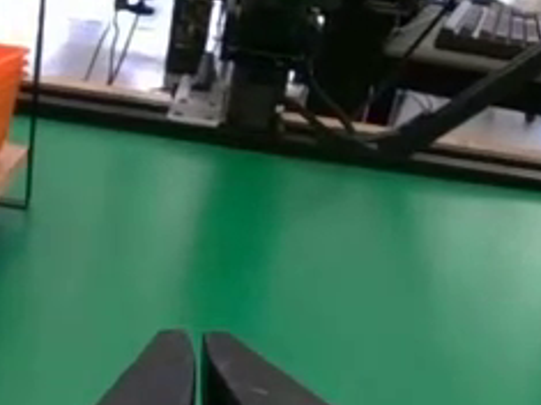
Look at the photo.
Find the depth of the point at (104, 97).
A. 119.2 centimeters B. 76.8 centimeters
B.
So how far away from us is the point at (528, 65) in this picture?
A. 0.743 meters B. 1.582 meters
A.
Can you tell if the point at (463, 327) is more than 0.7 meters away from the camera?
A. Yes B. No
B.
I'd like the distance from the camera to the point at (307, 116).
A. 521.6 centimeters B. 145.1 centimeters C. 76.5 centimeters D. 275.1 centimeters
C.
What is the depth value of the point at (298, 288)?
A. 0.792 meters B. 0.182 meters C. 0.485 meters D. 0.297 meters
C.
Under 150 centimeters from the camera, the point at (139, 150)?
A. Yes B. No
A.
